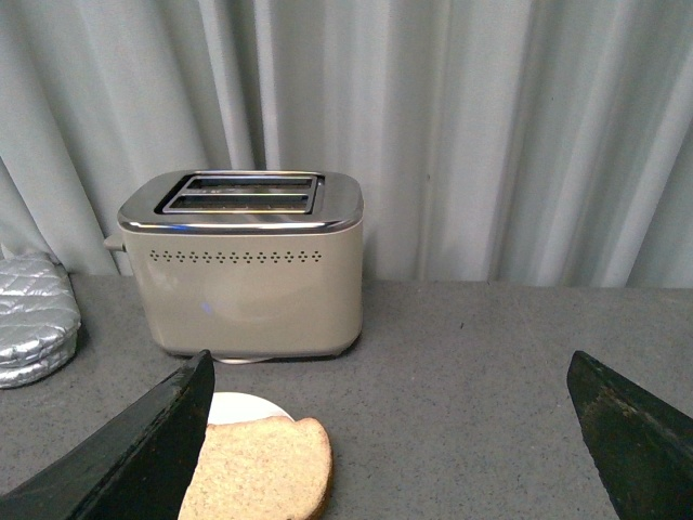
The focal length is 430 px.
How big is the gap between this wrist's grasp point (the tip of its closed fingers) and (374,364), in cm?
41.6

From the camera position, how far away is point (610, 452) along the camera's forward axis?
8.5 centimetres

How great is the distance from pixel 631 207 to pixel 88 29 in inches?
28.65

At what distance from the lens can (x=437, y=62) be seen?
553mm

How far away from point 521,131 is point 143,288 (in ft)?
1.666

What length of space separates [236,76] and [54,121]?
10.24 inches

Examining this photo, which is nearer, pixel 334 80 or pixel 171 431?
pixel 171 431

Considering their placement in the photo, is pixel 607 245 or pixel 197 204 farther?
pixel 607 245

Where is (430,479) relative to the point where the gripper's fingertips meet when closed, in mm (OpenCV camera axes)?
(66, 167, 279)

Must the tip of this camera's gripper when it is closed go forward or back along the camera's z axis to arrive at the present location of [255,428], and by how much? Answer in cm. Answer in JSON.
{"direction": "forward", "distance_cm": 29.9}

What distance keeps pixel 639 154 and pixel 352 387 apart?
483mm

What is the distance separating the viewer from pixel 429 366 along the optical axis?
501 mm

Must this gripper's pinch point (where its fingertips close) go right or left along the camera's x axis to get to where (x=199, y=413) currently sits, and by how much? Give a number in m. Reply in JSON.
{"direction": "left", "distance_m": 0.039}

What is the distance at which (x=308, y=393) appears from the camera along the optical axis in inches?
18.46

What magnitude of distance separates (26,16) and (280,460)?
23.10 inches

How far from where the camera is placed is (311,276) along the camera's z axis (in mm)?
437

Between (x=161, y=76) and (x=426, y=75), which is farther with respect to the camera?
(x=426, y=75)

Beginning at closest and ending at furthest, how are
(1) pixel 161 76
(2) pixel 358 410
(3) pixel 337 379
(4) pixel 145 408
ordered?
(4) pixel 145 408
(2) pixel 358 410
(3) pixel 337 379
(1) pixel 161 76

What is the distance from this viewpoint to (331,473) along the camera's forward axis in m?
0.356

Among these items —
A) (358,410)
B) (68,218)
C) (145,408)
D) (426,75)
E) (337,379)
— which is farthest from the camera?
(68,218)

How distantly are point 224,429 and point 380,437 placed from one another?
149 mm

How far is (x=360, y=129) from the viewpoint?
1.920ft

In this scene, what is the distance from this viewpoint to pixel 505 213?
2.066 feet

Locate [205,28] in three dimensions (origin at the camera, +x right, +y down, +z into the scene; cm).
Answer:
(-16.7, -27.8, 50.2)

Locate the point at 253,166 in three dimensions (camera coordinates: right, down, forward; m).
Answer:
(-0.131, -0.140, 0.607)

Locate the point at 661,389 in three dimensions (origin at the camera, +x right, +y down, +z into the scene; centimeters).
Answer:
(34.4, 13.6, 46.8)

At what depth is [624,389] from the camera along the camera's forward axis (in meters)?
0.083
